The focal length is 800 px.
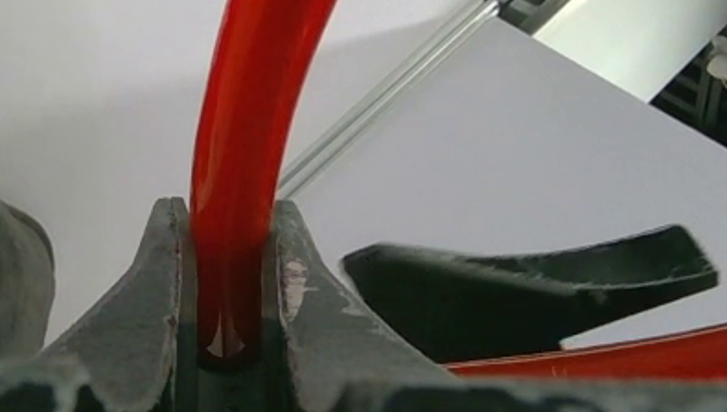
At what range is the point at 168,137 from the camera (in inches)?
37.29

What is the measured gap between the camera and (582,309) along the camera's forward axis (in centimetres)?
24.8

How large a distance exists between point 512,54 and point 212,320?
110.7 centimetres

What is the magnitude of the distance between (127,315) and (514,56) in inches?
44.75

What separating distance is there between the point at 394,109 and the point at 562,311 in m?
0.94

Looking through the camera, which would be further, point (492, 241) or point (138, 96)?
point (492, 241)

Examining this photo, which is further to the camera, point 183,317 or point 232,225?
point 232,225

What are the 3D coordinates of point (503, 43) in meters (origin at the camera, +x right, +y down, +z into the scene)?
(0.201, -0.240, 1.189)

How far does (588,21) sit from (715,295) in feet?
3.00

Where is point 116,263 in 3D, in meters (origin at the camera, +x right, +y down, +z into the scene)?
(-0.323, 0.077, 1.020)

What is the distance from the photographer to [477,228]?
1070 millimetres

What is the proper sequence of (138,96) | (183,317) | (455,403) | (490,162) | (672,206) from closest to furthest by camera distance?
(455,403)
(183,317)
(138,96)
(672,206)
(490,162)

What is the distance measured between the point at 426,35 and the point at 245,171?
110.2cm

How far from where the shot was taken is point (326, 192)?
1135 mm

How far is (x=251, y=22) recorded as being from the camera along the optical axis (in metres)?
0.10

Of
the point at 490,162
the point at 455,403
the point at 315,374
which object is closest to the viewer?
the point at 455,403

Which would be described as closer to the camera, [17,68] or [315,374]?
[315,374]

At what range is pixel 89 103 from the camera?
83.0 centimetres

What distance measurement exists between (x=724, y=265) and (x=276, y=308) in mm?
995

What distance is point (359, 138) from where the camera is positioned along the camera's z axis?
3.817 feet

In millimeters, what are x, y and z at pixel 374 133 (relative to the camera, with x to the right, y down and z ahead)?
(13, -107, 1165)

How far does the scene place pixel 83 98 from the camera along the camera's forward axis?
82.0 cm

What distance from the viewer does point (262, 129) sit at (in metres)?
0.11
